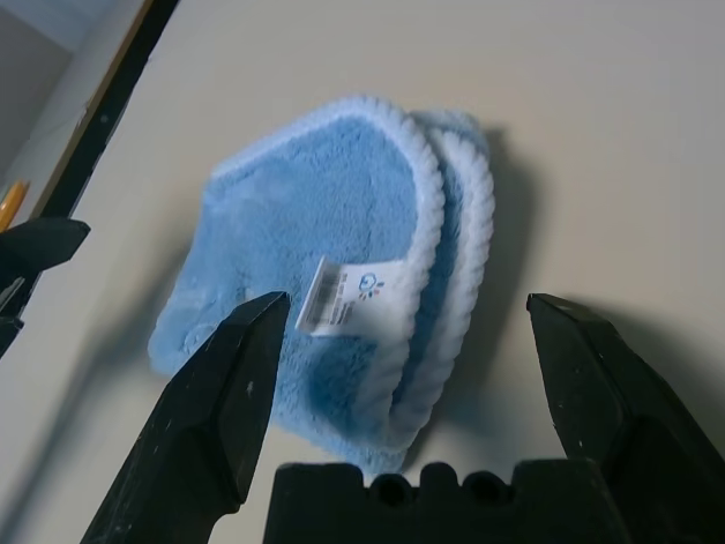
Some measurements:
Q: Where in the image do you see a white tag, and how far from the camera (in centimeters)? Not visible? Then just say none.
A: (341, 298), 15 cm
